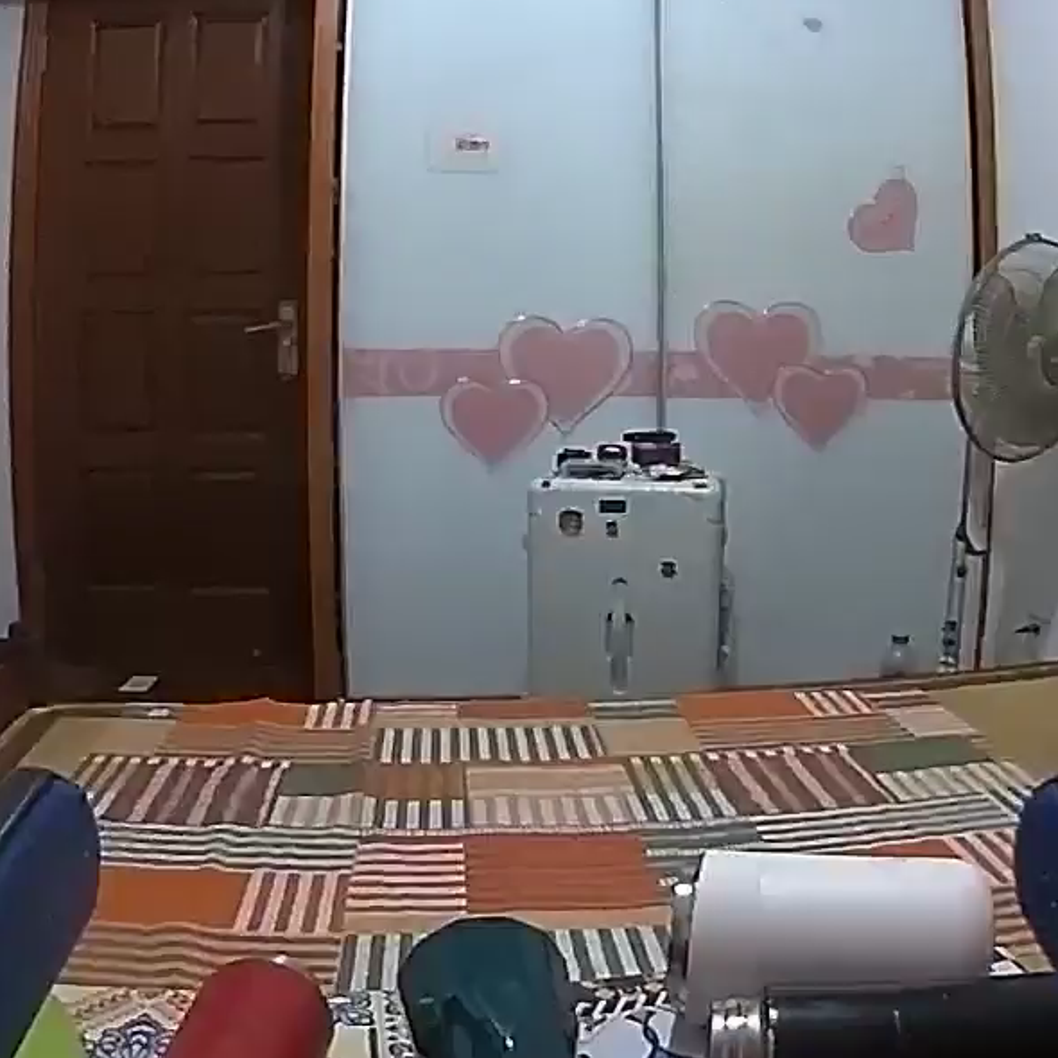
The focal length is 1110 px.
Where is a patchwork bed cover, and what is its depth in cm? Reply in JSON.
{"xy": [486, 816], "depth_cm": 116.2}
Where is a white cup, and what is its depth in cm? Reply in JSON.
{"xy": [836, 924], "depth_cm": 42.6}
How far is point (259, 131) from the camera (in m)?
2.823
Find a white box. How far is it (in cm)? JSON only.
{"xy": [630, 565], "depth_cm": 202.6}
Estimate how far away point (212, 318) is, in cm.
285.0
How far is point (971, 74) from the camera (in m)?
2.430
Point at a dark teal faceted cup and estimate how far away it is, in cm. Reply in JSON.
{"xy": [495, 1031], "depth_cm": 37.5}
